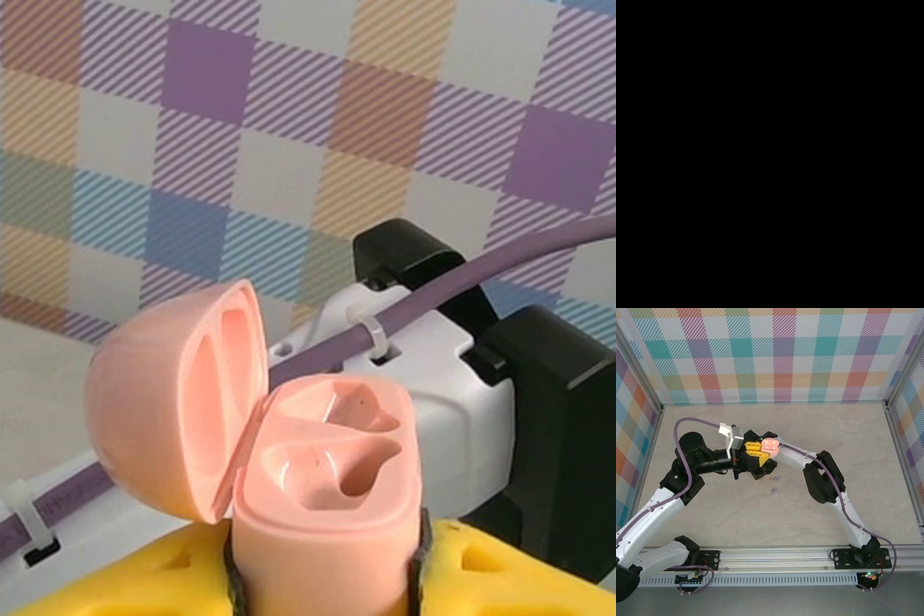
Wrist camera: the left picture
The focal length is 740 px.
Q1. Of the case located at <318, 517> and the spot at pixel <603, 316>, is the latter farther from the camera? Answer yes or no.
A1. yes

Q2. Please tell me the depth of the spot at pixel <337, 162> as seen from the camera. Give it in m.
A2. about 0.734 meters

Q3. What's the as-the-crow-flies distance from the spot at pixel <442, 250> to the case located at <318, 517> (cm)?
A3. about 16.6 centimeters

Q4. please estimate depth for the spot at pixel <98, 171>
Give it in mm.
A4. about 795 millimeters

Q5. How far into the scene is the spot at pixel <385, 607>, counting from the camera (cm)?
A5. about 7.4 centimeters

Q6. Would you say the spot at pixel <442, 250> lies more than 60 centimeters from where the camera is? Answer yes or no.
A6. no

